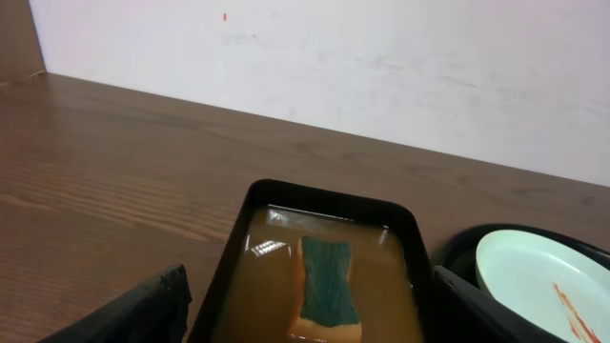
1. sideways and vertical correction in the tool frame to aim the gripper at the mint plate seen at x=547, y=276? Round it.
right 27 cm / down 19 cm
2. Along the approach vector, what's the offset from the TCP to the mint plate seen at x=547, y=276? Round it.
19 cm
